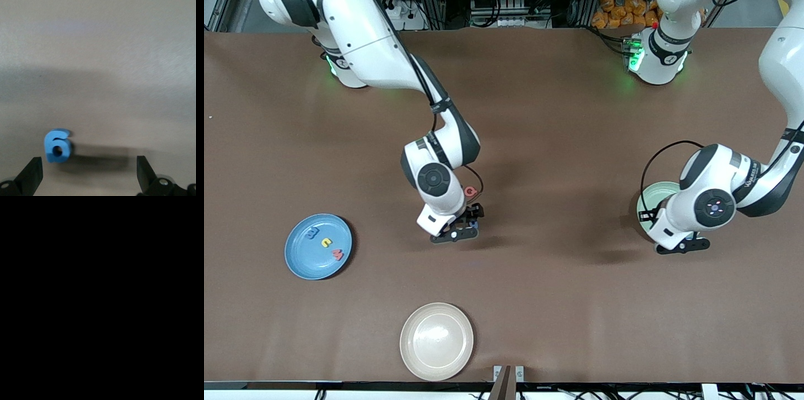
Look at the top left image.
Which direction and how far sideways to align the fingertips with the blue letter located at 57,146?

Looks like 3.2 centimeters to the left.

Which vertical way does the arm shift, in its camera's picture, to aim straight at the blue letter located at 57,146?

In the picture, up.

